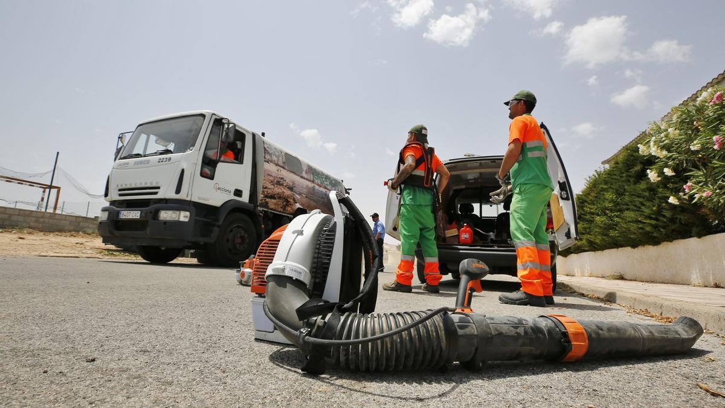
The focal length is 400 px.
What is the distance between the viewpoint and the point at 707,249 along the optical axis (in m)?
6.04

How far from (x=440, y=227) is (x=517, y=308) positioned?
266 centimetres

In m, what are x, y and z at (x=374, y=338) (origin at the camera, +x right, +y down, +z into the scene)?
(0.04, 0.41, 1.24)

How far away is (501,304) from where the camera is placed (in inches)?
140

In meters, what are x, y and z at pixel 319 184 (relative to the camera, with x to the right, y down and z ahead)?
(-1.21, -0.56, 11.24)

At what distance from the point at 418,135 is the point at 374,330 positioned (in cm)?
400

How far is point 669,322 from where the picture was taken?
2.77 metres

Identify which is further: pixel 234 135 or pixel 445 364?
pixel 234 135

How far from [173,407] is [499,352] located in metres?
1.12

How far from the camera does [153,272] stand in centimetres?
533

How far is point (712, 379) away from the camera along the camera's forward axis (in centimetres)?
150

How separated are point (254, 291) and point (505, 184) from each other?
362cm

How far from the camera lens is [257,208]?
8.02 meters

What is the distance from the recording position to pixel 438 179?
18.7ft

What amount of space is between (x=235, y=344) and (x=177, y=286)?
95.1 inches

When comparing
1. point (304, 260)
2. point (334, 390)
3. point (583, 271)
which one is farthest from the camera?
point (583, 271)

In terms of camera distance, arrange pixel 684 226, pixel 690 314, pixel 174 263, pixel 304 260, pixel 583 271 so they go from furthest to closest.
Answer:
pixel 583 271
pixel 174 263
pixel 684 226
pixel 690 314
pixel 304 260

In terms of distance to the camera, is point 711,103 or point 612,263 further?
point 612,263

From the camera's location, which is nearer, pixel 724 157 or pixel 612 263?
pixel 724 157

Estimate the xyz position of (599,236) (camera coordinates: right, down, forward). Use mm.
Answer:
(5550, 765, 9414)

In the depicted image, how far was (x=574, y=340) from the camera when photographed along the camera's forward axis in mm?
1616

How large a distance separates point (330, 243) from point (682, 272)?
24.3 feet

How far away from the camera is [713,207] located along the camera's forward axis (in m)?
5.37
